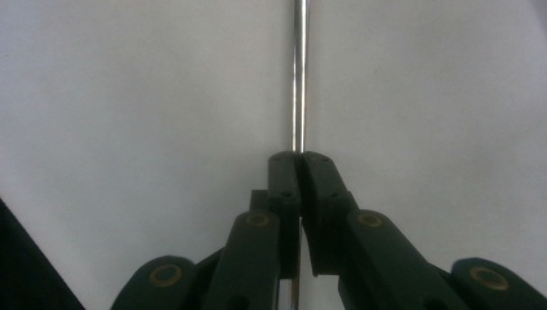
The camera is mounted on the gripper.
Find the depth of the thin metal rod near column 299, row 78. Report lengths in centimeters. It's roughly 10.9 cm from the lens.
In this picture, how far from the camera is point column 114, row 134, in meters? 0.111 m from the camera.
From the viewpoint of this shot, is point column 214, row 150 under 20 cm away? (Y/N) Y
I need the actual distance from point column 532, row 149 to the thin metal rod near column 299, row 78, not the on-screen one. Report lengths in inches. roughly 4.0 in
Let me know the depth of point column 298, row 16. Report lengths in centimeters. 10.6 cm, roughly.
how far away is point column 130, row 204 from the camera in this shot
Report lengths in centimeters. It's about 11.5 cm away.
